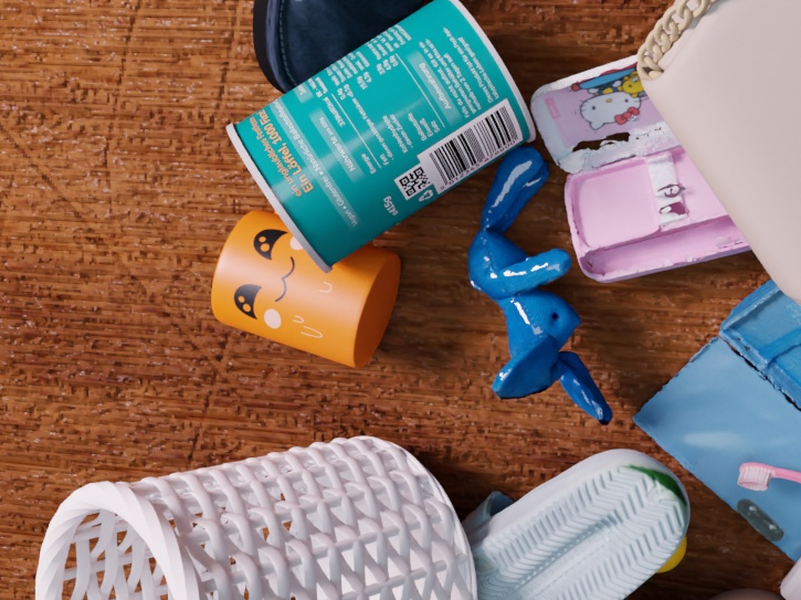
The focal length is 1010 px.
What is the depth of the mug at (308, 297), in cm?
65.4
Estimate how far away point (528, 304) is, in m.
0.582
